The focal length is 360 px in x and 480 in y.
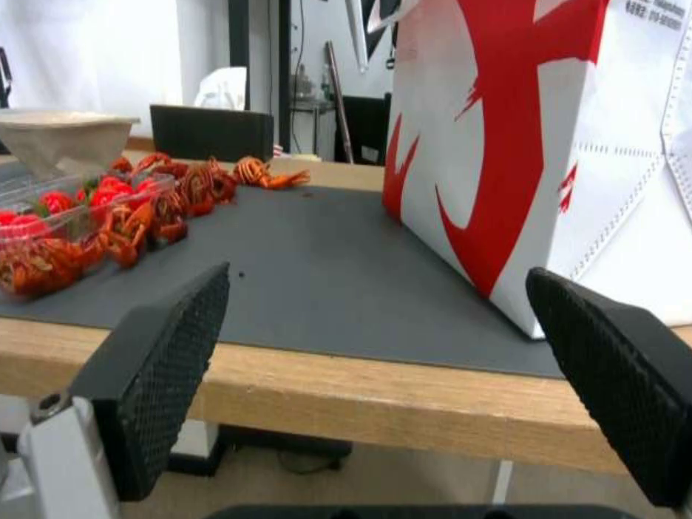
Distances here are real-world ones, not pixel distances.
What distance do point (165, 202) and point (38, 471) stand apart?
341 mm

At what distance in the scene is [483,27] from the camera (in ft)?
0.875

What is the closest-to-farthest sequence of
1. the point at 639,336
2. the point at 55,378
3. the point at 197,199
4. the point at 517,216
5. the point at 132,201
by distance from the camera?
1. the point at 639,336
2. the point at 55,378
3. the point at 517,216
4. the point at 132,201
5. the point at 197,199

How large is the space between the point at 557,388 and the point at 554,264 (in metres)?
0.060

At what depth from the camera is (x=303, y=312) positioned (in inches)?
10.08

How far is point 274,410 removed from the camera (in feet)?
0.634

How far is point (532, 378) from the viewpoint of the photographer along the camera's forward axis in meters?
0.205

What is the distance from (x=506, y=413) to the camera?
7.16 inches

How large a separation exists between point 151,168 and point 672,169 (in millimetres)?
552

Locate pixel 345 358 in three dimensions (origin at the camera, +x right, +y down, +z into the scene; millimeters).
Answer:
(0, 45, 215)

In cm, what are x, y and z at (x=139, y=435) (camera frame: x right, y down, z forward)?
(-4.8, 3.0, 8.2)

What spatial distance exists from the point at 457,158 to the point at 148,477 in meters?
0.282

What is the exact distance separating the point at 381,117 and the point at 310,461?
213.4cm

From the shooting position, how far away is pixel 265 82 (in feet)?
3.727

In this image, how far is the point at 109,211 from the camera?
32.2 cm

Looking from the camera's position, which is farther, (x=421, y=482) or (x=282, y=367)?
(x=421, y=482)

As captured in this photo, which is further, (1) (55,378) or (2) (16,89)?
(2) (16,89)

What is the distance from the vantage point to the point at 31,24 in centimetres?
79.9

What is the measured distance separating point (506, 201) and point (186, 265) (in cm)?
26.4

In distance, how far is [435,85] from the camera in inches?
13.04

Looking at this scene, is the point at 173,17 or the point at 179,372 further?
the point at 173,17

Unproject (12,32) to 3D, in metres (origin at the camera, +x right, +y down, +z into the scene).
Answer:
(-0.756, -0.388, 0.805)

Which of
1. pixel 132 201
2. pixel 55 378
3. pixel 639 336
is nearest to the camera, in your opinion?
pixel 639 336
